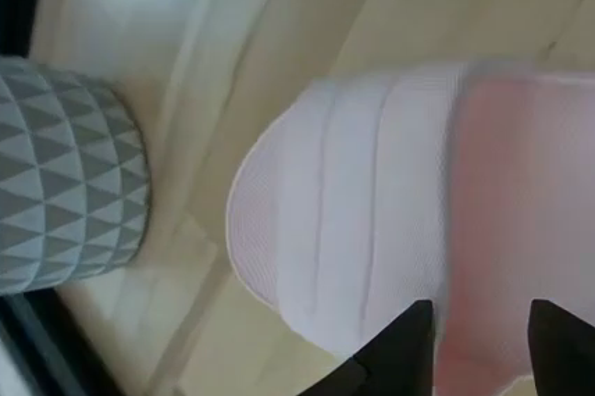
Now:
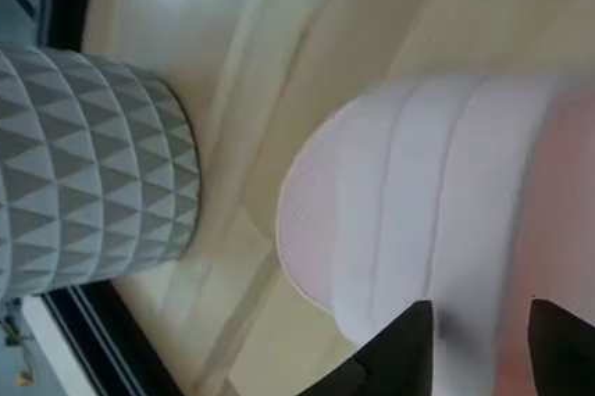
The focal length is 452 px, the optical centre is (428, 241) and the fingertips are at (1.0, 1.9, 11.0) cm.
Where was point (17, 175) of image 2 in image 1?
out of view
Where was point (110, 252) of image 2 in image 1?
[52, 258]
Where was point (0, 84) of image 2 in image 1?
out of view
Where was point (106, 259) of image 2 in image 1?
[48, 265]
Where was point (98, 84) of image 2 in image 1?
[41, 89]
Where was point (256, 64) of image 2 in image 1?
[203, 69]
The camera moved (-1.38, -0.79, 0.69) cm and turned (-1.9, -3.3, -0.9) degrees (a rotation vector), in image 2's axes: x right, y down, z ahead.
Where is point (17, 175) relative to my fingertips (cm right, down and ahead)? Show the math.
Same point in image 1: out of view, so can't triangulate
Depth ≈ 19.2 cm
Right of the camera ≈ -17.7 cm
Down from the camera ≈ -2.8 cm
Offset = (right, down, depth) - fingertips = (-17.7, -2.8, 19.2) - (1.0, 1.9, 11.0) = (-18.7, -4.7, 8.2) cm
Is that point where the fingertips would close? no
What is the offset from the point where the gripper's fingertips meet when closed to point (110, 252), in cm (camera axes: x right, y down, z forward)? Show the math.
Same point in image 1: (52, 258)
Lens distortion: small
Without the rotation = (52, 258) rotated by (1.9, 3.3, 0.9) degrees = (94, 237)
Shift in x = 94 - 110 = -16 px
Pixels from centre = 94 - 428 = -334 px
Depth = (focal length · move right - pixels from centre · move ahead) / shift = (452 · (-1.38) - (-334) · 0.69) / (-16) = (-623.76 - (-230.46)) / (-16) = -393.3 / (-16) = 24.6 cm
Right of the camera ≈ -17.5 cm
Down from the camera ≈ 0.6 cm
Offset = (right, down, depth) - fingertips = (-17.5, 0.6, 24.6) - (1.0, 1.9, 11.0) = (-18.5, -1.3, 13.6) cm
Is that point where the fingertips would close? no
